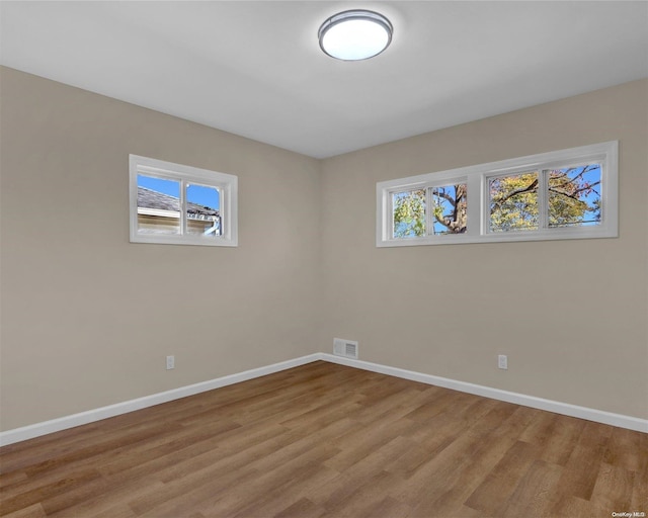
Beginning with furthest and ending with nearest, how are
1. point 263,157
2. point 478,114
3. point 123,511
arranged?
point 263,157
point 478,114
point 123,511

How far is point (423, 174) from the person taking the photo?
4.07 meters

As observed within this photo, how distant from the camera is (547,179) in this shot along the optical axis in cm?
336

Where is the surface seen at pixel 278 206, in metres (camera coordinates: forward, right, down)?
(4.58, -0.56, -0.65)

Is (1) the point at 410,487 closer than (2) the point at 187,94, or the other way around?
(1) the point at 410,487

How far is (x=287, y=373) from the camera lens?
437 cm

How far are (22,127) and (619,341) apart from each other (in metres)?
4.86

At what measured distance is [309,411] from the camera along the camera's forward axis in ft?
10.6

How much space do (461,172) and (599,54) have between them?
4.78 ft

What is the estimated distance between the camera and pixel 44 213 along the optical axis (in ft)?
9.19

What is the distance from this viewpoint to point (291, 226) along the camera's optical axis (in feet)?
15.5

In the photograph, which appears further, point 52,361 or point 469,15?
point 52,361

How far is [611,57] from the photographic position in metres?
2.54

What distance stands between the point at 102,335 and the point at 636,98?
4.71 metres

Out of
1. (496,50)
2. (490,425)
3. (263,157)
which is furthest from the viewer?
(263,157)

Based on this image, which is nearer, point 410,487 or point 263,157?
point 410,487

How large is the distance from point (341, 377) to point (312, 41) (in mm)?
3326

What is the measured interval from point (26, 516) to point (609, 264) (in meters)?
4.17

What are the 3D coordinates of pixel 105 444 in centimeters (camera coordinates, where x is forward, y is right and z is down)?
(261, -156, 133)

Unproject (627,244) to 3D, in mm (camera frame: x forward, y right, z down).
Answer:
(2885, 2391, -116)

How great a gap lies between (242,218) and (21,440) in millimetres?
2668

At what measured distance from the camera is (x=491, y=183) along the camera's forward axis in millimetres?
3697

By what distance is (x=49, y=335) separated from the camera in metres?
2.81
